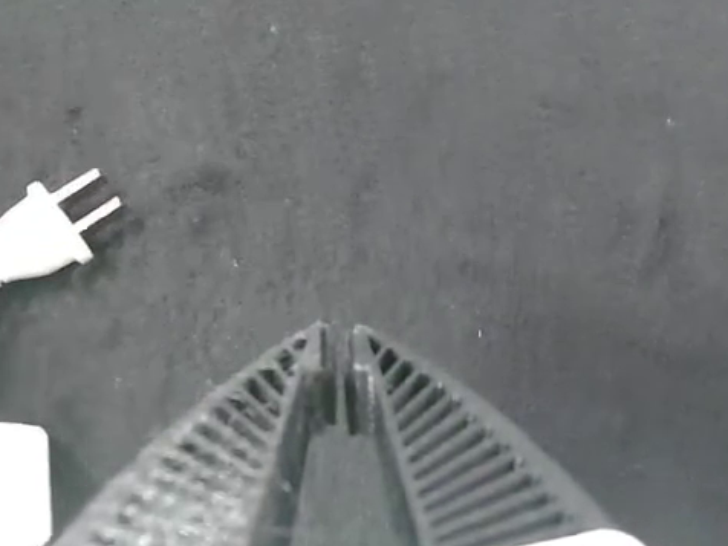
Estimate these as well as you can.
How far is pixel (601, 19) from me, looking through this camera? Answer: ~20 cm
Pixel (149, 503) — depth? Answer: ~9 cm
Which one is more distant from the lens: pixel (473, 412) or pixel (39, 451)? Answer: pixel (39, 451)
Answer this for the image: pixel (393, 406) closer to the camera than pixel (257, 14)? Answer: yes
